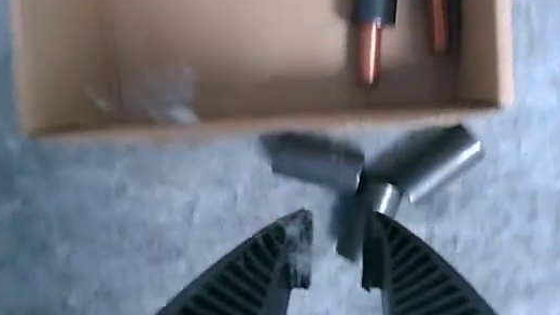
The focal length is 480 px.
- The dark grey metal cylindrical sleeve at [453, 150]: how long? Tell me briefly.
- That's around 0.034 meters.
